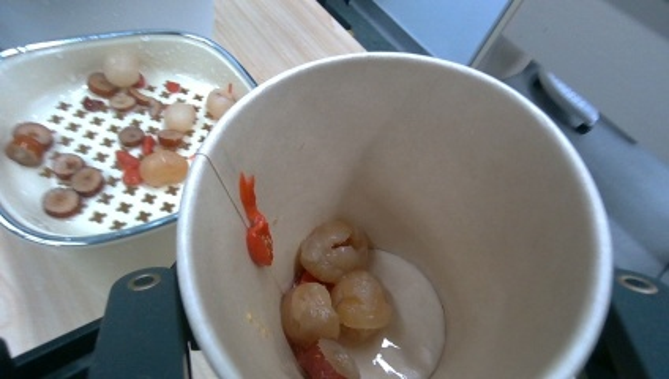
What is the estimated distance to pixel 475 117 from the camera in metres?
0.088

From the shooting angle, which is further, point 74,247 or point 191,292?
point 74,247

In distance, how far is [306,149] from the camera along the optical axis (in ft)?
0.342

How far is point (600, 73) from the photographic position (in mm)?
1117

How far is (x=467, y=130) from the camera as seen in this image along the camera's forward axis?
0.091 metres

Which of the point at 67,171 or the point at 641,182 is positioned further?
the point at 641,182

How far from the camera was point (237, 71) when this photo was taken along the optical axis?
0.747 ft

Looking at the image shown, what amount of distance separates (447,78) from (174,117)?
17.6 centimetres

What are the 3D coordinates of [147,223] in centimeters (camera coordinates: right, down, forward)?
(-8.2, 1.5, 15.1)

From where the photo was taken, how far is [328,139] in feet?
0.353

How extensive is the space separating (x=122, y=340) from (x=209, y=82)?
0.219 metres

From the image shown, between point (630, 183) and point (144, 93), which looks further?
point (630, 183)

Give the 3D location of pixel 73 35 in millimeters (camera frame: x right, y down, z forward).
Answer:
(-180, -106, 235)

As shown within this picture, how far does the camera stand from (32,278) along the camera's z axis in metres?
0.240

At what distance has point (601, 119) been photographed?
1739 millimetres

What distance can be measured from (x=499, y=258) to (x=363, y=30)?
1.766 meters

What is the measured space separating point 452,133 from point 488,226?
1.10 inches

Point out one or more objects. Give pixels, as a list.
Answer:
- red strip (254, 221)
- cup (395, 221)
